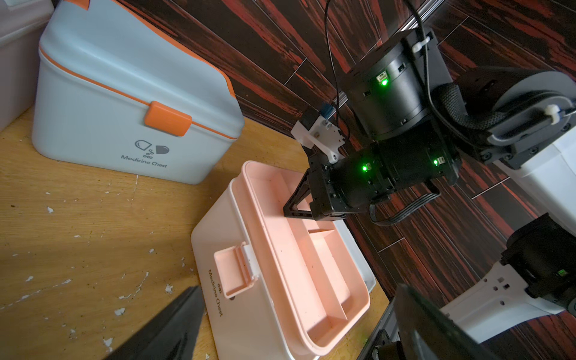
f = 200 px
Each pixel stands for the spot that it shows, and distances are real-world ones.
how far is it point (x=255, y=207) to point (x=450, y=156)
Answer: approximately 7.4 inches
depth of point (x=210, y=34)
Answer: approximately 19.5 inches
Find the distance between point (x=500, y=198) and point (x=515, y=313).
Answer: approximately 16.6 inches
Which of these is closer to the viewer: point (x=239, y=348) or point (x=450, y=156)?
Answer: point (x=450, y=156)
